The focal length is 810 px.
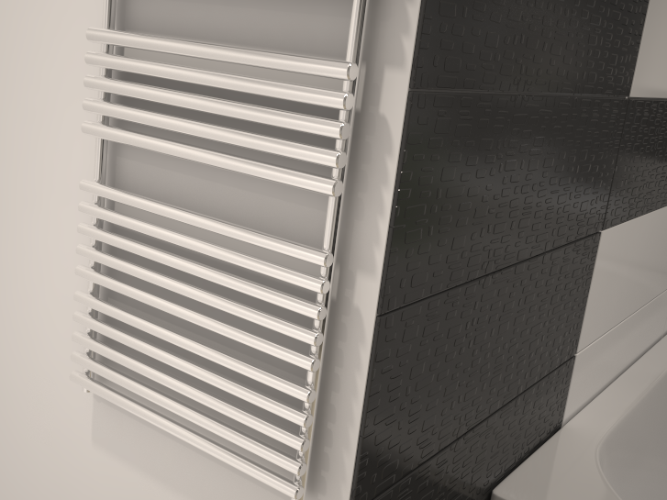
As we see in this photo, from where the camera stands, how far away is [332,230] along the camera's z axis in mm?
1002

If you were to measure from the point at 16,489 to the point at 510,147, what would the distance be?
3.66ft

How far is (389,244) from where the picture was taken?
100cm

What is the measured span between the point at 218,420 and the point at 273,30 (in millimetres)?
542

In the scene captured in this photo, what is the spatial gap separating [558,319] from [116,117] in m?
0.95

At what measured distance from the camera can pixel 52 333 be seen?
4.64ft

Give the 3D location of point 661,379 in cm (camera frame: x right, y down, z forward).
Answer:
(88, 35, 223)

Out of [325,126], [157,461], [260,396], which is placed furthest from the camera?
[157,461]

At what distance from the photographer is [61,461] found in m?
1.45

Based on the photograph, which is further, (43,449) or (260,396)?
(43,449)

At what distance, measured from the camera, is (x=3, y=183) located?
144 centimetres

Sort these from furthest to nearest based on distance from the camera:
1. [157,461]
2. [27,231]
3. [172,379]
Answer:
[27,231]
[157,461]
[172,379]

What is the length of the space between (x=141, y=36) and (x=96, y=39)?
0.10 m

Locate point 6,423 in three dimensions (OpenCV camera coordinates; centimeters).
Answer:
(-62, 33, 154)

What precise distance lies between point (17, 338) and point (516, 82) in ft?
3.22

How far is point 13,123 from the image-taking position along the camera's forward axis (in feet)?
4.59

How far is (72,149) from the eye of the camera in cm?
131

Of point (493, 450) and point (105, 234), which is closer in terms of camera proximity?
point (105, 234)

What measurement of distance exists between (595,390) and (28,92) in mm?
1478

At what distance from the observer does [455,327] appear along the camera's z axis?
1.22m

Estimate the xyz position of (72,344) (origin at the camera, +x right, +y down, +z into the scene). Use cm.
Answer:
(-45, 16, 139)

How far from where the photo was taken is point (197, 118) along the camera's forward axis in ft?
3.76

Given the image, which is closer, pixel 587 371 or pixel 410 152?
pixel 410 152
